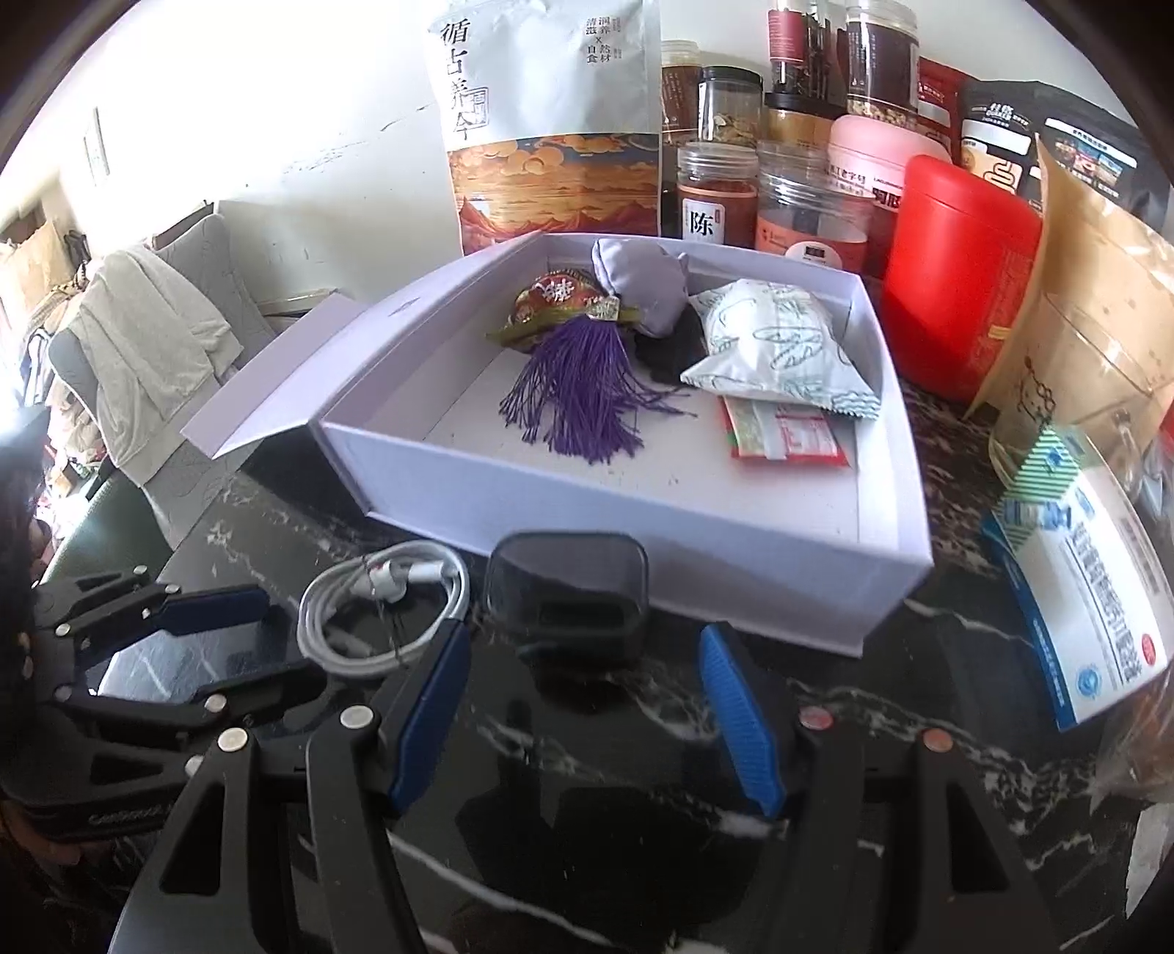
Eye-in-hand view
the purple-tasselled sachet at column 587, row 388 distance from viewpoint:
21.0 cm
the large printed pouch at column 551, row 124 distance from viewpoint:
22.5 cm
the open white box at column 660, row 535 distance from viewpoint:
12.8 cm
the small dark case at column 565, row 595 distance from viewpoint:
11.9 cm
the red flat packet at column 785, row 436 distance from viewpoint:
19.3 cm
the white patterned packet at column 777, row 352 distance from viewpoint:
17.3 cm
